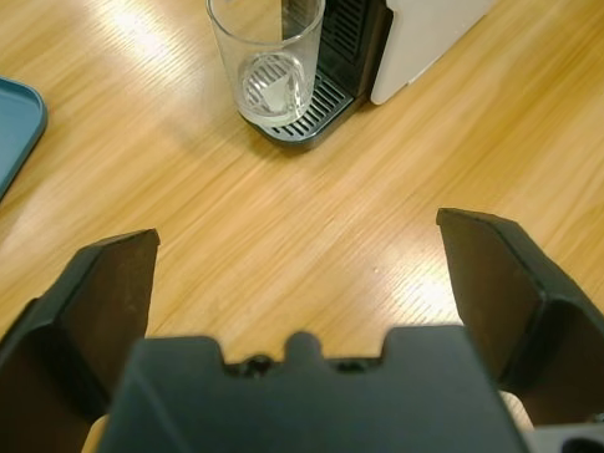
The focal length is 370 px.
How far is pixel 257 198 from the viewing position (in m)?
0.31

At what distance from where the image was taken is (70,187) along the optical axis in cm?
30.5

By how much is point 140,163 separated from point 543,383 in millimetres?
316

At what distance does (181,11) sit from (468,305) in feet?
1.30

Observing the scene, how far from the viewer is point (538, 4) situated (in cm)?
39.9

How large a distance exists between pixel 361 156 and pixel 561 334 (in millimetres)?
266

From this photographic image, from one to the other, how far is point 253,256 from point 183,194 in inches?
3.15

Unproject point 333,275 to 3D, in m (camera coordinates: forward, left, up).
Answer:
(0.288, -0.024, -0.039)

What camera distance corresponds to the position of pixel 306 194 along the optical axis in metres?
0.31

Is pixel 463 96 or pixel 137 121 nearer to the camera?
pixel 137 121

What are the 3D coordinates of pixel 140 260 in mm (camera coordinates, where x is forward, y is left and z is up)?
(110, 49, -10)

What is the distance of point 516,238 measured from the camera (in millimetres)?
90

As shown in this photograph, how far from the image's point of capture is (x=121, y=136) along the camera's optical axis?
0.32 metres

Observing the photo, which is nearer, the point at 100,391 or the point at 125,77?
the point at 100,391

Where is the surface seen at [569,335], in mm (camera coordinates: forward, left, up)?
(73, -53, -22)

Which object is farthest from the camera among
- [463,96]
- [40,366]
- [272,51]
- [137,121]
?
[463,96]

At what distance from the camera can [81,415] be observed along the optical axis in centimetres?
8.1

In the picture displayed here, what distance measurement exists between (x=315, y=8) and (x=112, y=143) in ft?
0.65

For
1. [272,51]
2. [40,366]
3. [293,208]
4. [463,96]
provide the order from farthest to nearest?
[463,96] → [293,208] → [272,51] → [40,366]

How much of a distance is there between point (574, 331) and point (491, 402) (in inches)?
1.49

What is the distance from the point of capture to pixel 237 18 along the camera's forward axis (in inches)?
10.85

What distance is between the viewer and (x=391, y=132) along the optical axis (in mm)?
337

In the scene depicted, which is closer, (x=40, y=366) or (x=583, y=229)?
(x=40, y=366)
